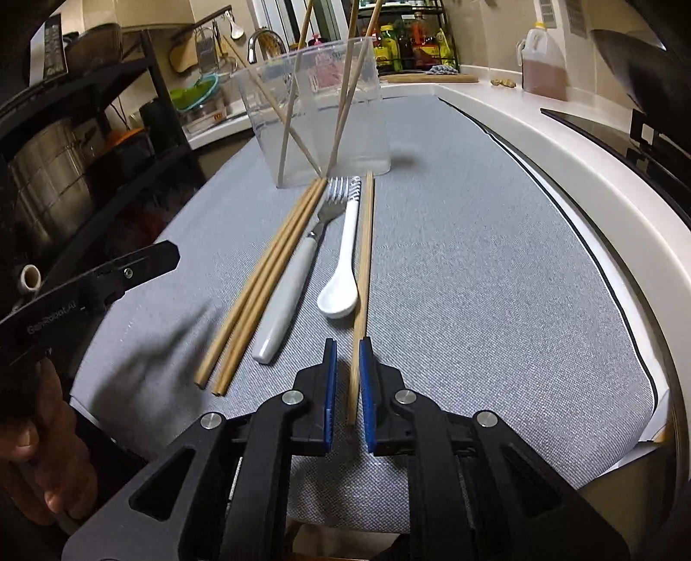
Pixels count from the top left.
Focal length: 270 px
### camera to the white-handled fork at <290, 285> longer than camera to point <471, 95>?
No.

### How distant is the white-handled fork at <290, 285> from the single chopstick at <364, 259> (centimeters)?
5.2 cm.

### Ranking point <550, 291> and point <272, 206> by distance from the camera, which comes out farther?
Point <272, 206>.

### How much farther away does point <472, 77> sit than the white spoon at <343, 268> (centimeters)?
42.6 cm.

